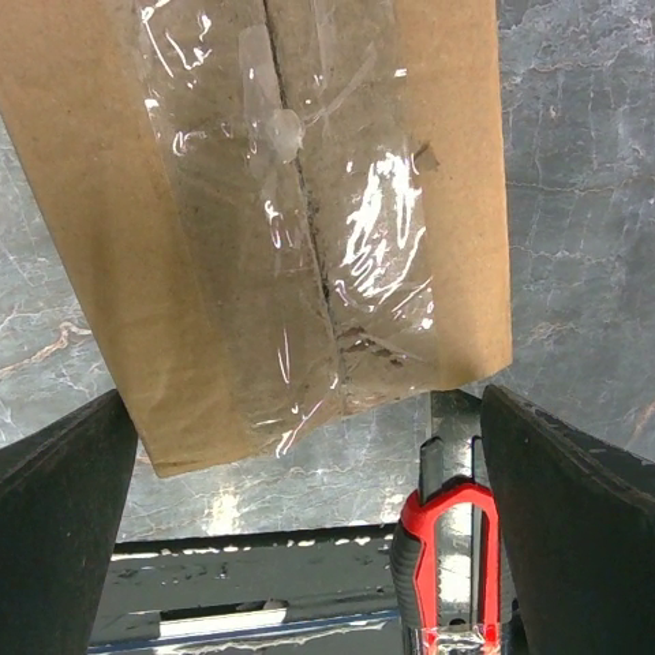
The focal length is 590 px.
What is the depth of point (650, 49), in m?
0.262
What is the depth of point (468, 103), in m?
0.115
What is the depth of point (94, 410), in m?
0.124
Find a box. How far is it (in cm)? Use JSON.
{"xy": [259, 139], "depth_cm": 10.7}
